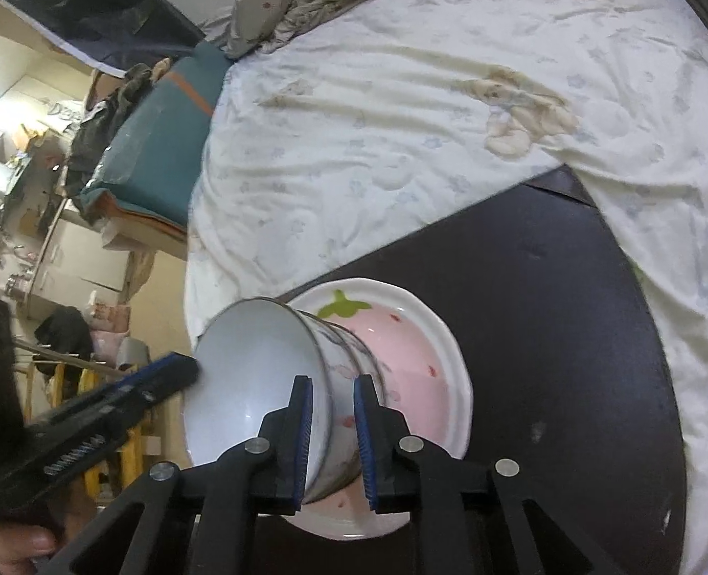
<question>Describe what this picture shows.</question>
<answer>A gripper reaches around the rim of stacked white cups lying on their side on tableware, with a dark flat surface and a patterned white cloth beneath and a cluttered room in the background.</answer>
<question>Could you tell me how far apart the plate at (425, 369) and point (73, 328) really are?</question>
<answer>2.218 m.</answer>
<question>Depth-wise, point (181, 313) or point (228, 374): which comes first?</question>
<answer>Point (228, 374).</answer>
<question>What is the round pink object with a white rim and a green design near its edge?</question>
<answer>A plate</answer>
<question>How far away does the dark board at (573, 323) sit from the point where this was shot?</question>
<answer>0.185 m.</answer>
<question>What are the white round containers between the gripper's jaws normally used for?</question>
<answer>Holding drinks</answer>
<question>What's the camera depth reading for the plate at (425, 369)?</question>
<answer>0.209 m.</answer>
